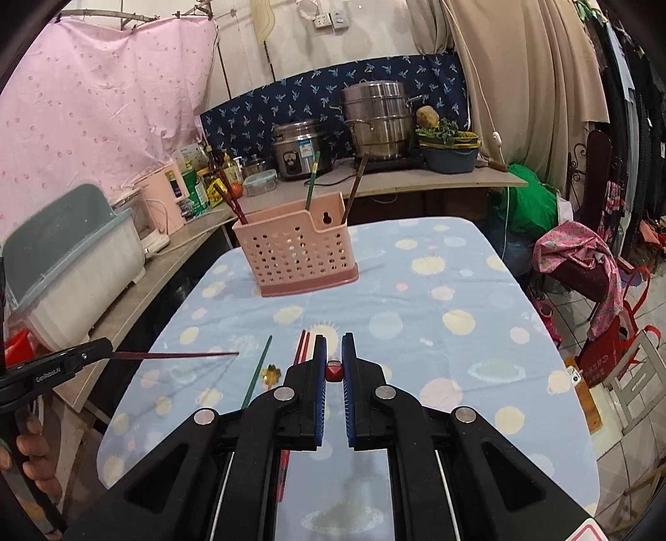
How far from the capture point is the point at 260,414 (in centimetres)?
6.4

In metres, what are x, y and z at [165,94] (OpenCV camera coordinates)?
(-0.827, -0.906, 0.803)

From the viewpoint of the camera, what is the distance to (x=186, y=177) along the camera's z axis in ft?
2.803

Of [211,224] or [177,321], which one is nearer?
[177,321]

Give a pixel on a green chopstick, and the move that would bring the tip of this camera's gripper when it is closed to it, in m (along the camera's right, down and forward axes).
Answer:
(257,371), offset (-0.108, 0.090, 0.203)

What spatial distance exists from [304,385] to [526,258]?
1239mm

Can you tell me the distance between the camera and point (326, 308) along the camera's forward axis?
409mm

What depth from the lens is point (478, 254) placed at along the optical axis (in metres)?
0.439

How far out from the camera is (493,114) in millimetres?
861

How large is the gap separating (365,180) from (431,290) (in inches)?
24.45

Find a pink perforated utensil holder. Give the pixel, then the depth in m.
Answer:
(296, 254), 0.425 m

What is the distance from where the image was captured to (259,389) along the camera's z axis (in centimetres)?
30.6

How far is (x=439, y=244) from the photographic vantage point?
0.490 m

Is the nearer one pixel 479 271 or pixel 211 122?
pixel 479 271

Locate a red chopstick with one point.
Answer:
(334, 371)

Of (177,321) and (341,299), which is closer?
(341,299)

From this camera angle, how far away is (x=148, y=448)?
234 mm

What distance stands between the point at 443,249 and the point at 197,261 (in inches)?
30.37

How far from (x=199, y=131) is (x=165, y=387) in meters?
1.425

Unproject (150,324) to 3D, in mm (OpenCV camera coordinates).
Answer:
(-663, 162, 747)
